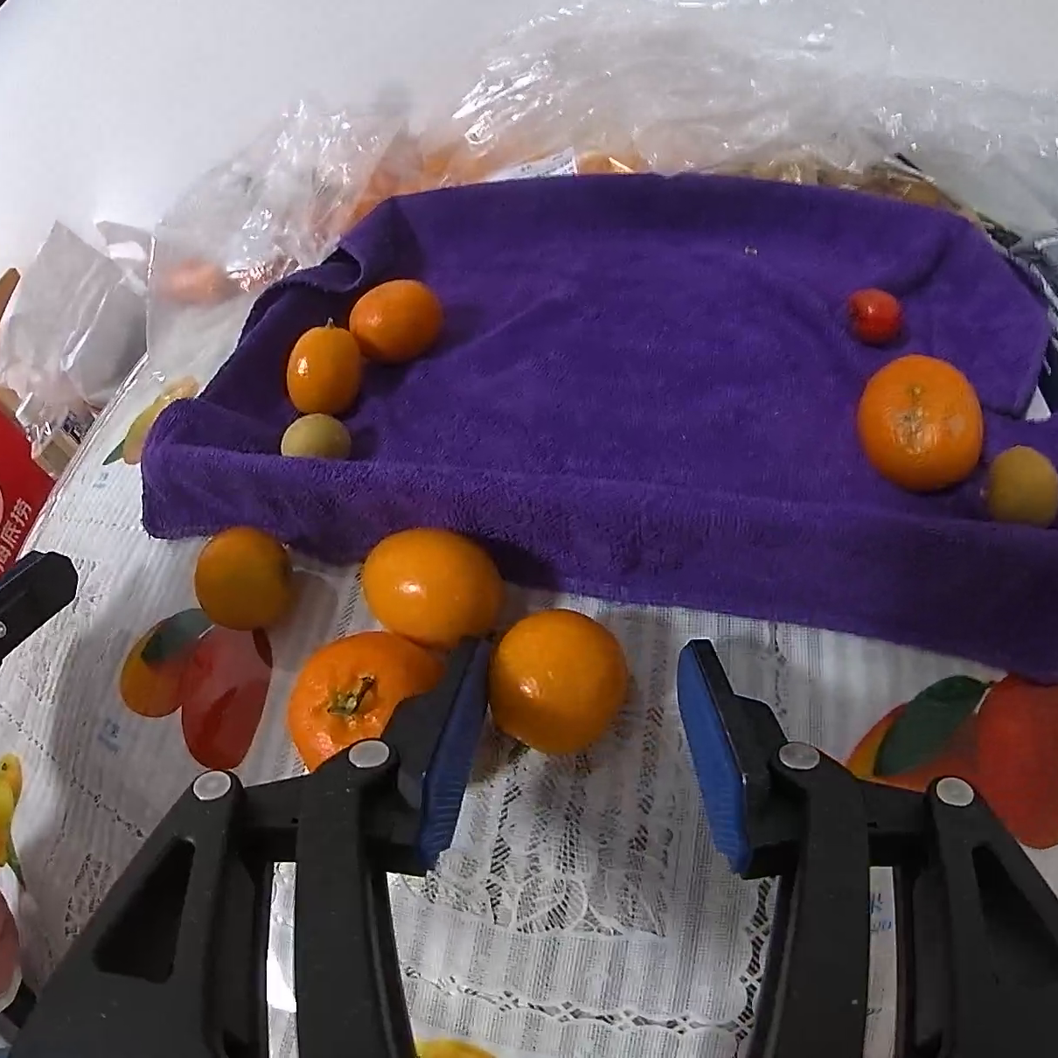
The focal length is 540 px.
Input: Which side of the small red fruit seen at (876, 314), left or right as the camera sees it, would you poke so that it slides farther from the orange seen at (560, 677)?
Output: left
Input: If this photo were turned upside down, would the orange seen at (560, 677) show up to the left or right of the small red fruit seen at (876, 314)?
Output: right
